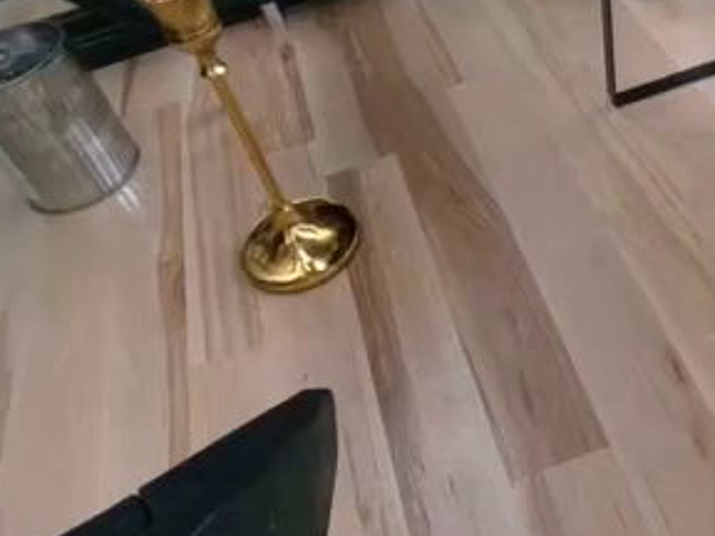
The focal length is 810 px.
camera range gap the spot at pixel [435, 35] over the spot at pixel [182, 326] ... 126 mm.
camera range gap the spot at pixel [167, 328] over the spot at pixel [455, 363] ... 74 mm.
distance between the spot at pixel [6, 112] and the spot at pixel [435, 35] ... 276 mm.
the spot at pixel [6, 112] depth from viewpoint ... 501 mm.
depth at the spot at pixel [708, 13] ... 500 mm.
